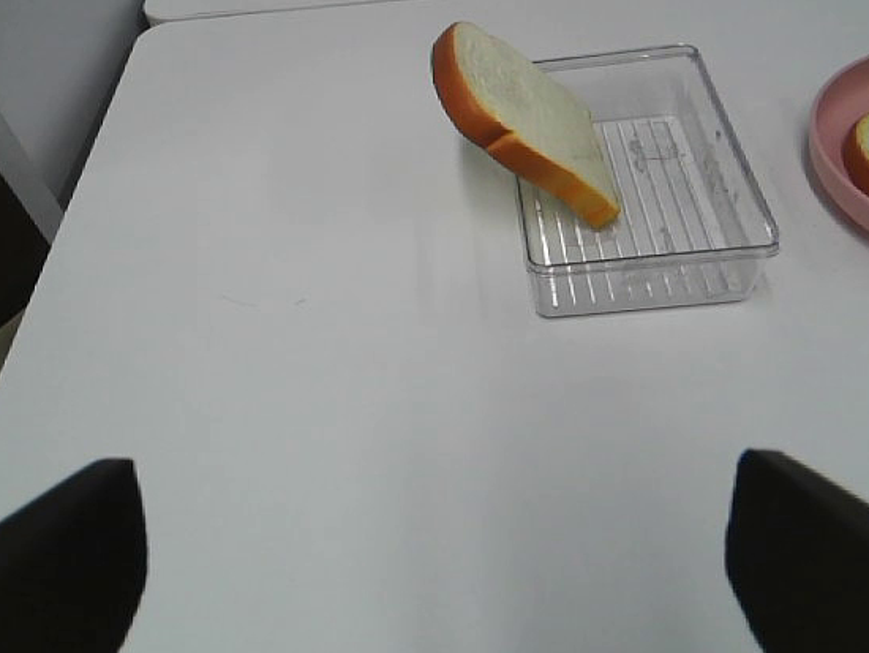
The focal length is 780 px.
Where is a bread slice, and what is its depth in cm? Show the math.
Position in the image: (503, 101)
Endpoints: (433, 50), (615, 186)
Span in pixels = sqrt((615 - 433)^2 + (186 - 50)^2) = 227 px
Physical span: about 13.9 cm
Depth = focal length * physical span / span in pixels = 780 * 13.9 / 227 = 47.8 cm
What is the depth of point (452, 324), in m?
0.451
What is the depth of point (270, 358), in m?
0.446
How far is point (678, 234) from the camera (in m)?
0.480
